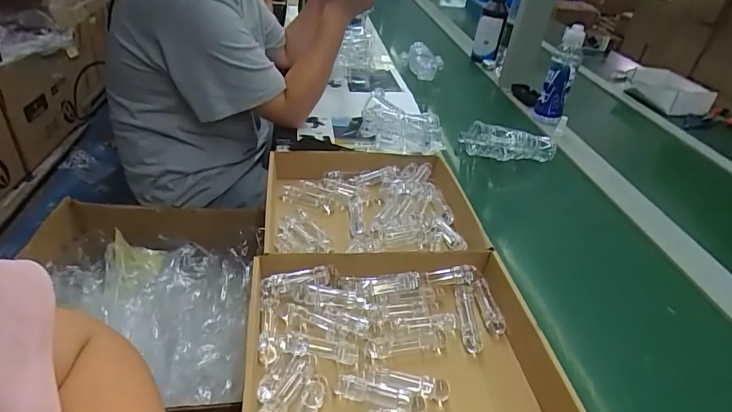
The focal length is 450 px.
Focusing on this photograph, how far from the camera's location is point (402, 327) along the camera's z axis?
0.528 meters

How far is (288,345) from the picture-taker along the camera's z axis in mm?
478

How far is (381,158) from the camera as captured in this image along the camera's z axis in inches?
31.56

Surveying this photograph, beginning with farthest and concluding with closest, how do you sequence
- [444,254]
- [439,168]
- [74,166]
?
[74,166], [439,168], [444,254]

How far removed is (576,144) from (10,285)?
3.480 feet

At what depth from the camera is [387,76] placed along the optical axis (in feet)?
4.206

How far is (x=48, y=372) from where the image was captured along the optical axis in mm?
270

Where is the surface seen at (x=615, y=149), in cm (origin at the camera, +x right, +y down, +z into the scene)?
(94.5, -21.3, 171.4)

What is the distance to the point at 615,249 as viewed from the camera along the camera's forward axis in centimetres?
93.3

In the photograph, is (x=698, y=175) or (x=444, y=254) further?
(x=698, y=175)

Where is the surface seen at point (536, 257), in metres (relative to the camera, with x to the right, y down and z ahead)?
(0.404, 0.123, 1.070)

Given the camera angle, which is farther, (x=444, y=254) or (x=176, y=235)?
(x=176, y=235)

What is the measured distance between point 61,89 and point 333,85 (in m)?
1.418

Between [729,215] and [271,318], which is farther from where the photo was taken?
[729,215]

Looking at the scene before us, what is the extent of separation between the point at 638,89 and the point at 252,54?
126.0 centimetres

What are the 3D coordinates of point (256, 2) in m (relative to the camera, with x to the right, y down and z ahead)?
(-0.266, -0.494, 1.096)

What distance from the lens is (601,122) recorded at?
163.1 cm

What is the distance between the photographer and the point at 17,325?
0.849 feet

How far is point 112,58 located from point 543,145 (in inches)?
35.40

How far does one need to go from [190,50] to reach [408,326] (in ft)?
2.066

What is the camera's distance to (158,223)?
0.872 meters

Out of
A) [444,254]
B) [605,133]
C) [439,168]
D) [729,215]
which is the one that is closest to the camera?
[444,254]

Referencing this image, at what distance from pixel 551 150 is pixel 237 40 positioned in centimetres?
67.2
